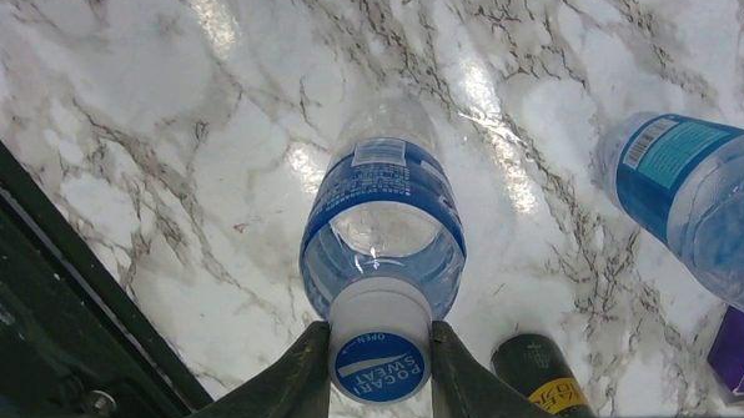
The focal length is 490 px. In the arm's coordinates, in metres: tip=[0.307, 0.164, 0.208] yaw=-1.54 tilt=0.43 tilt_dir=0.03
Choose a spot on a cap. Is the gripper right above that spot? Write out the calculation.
Cap: pixel (381, 316)
Going straight down, the gripper lands at: (382, 330)
Offset right in the picture ≈ 0.000 m
Offset up in the picture ≈ 0.013 m
Picture right, in the arm's axes = (cos(yaw), sin(yaw)) = (cos(-1.54), sin(-1.54)) = (0.031, -1.000)
Picture up, in the arm's axes = (-sin(yaw), cos(yaw)) = (1.000, 0.031)
Move = offset right × picture right + offset up × picture up = 0.000 × (0.031, -1.000) + 0.013 × (1.000, 0.031) = (0.013, 0.000) m
New position = tip + move = (0.307, 0.164) + (0.013, 0.000) = (0.320, 0.164) m
Length of the move = √(0.013² + 0.000²) = 0.013 m
Lined up (within 0.02 m)? 0.013 < 0.02, so yes
